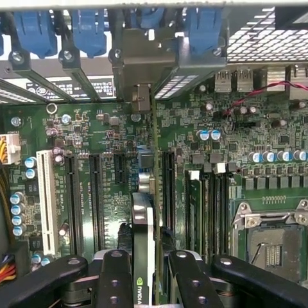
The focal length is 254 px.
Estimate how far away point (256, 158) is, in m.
0.215
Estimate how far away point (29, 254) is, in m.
0.216
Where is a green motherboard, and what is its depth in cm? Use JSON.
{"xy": [120, 149], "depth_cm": 21.5}
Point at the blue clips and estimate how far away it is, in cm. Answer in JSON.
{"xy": [36, 31], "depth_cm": 8.7}
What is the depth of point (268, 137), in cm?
21.9
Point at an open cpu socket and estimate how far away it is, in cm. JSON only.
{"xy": [273, 244], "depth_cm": 22.7}
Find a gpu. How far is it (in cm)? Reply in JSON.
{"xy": [143, 239], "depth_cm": 13.2}
